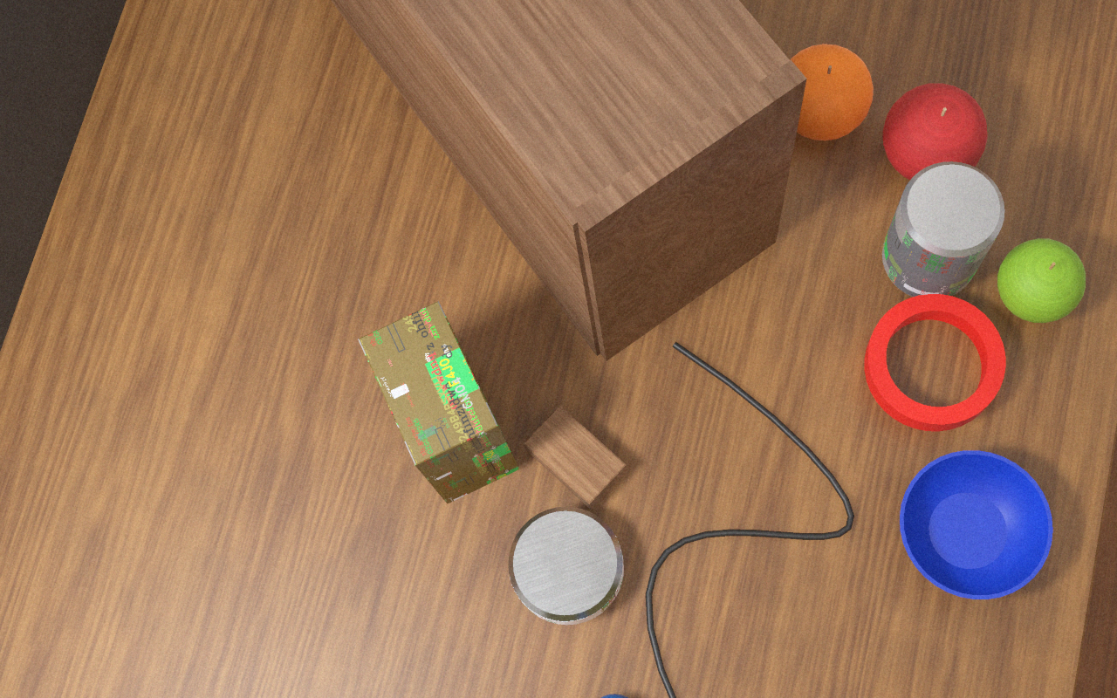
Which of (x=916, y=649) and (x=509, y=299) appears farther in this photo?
(x=509, y=299)

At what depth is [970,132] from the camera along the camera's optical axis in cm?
114.6

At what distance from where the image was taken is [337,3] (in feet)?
4.148

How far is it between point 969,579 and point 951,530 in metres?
0.039

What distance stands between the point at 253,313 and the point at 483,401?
0.281 m

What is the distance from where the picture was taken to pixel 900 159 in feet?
3.824

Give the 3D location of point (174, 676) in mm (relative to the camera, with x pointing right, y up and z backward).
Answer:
(-291, -249, -1145)

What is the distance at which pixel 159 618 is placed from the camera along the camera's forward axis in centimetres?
115.8

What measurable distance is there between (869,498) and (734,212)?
25.1 centimetres

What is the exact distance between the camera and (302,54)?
1.281 metres

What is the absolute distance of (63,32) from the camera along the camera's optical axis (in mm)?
1214

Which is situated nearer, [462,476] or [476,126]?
[476,126]

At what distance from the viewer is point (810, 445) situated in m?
1.157

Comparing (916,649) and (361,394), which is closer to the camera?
(916,649)

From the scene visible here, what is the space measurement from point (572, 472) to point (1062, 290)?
1.275ft

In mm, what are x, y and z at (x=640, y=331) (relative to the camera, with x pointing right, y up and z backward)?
(64, 13, -1178)

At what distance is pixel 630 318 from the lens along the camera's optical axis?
1.128 meters
